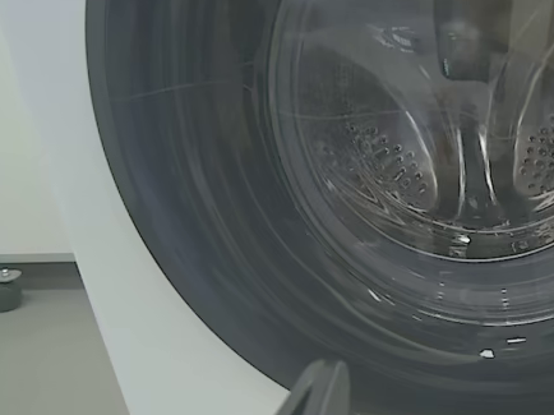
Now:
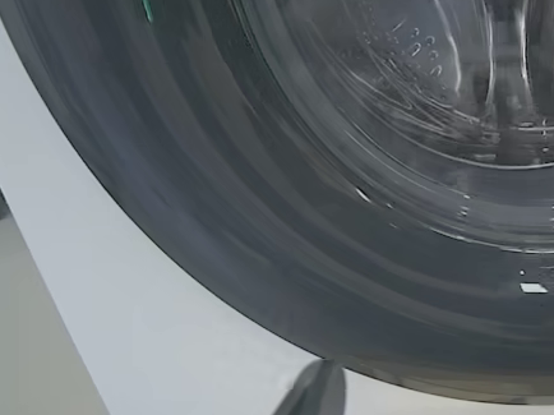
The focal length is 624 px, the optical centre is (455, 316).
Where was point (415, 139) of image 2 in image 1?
[401, 244]
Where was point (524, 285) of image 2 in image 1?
[486, 351]
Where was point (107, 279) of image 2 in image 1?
[161, 355]
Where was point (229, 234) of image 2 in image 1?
[263, 318]
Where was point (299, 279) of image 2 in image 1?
[315, 351]
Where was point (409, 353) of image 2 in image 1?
[399, 407]
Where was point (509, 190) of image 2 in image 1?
[474, 280]
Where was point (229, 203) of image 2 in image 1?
[264, 295]
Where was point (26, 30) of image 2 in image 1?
[129, 178]
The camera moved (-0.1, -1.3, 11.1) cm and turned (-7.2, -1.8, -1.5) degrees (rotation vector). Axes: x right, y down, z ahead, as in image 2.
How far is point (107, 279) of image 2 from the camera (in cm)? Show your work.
Same point in image 1: (161, 355)
Lens distortion: small
Without the rotation = (161, 355) rotated by (7.2, 1.8, 1.5) degrees = (185, 269)
Parallax in x = 185 − 107 = 78 px
Pixels from centre = 185 − 455 = -270 px
Depth = (focal length × move right − pixels from centre × move ahead) / parallax = (624 × (-0.1) − (-270) × 11.1) / 78 = (-62.4 − (-2997)) / 78 = 2934.6 / 78 = 37.6 cm
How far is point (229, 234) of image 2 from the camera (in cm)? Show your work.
Same point in image 1: (263, 318)
Lens distortion: small
Without the rotation = (263, 318) rotated by (7.2, 1.8, 1.5) degrees = (284, 235)
Parallax in x = 284 − 229 = 55 px
Pixels from centre = 284 − 455 = -171 px
Depth = (focal length × move right − pixels from centre × move ahead) / parallax = (624 × (-0.1) − (-171) × 11.1) / 55 = (-62.4 − (-1898.1)) / 55 = 1835.7 / 55 = 33.4 cm
